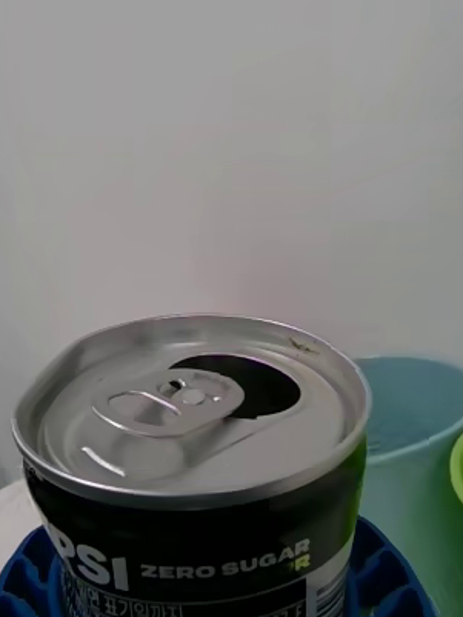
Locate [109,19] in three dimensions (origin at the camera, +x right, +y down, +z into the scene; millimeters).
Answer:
(-117, -279, 583)

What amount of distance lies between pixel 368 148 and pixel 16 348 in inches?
33.49

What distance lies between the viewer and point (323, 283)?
1.615 ft

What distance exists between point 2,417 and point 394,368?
3.573 feet

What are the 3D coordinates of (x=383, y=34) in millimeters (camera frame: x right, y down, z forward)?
(96, -173, 388)

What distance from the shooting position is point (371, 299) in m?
0.461

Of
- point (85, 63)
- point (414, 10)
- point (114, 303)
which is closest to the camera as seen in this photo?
point (414, 10)

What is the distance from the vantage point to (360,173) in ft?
1.422

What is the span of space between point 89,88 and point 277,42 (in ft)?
0.894

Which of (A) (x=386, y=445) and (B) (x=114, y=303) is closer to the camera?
(A) (x=386, y=445)

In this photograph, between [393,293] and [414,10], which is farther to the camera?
[393,293]

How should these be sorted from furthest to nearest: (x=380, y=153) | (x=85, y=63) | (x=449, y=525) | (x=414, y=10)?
(x=85, y=63), (x=380, y=153), (x=414, y=10), (x=449, y=525)

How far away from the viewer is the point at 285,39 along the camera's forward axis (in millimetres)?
443

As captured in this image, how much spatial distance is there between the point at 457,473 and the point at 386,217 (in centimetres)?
20.6

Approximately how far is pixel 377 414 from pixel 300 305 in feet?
0.380

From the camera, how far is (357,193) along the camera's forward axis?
1.443 ft

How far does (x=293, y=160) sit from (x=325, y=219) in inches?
2.04

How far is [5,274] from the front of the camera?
3.329 feet

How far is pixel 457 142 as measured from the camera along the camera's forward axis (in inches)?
14.80

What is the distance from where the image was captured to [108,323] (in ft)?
2.595

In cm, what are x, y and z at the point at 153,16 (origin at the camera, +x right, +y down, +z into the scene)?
(-7.0, -25.9, 53.6)

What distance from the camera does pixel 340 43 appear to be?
412mm

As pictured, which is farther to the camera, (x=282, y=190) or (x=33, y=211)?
(x=33, y=211)
